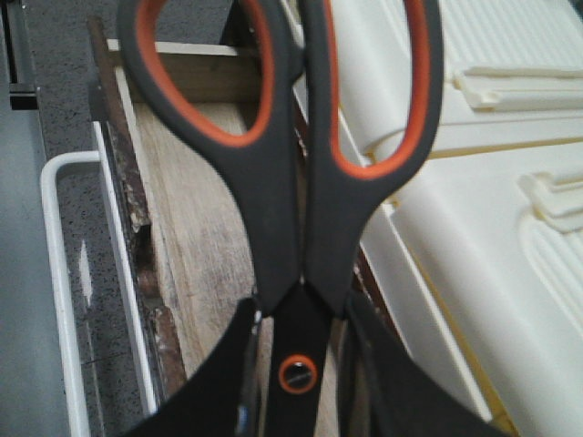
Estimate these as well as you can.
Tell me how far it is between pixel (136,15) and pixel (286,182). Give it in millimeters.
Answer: They're about 46mm apart.
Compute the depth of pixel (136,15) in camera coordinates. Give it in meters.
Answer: That's 0.090m.
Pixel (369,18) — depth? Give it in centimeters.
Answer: 21.8cm or so.
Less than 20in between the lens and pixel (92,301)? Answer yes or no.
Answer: Yes.
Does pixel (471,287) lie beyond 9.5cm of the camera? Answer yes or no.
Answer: Yes.
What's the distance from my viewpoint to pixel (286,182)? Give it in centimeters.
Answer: 10.4cm or so.
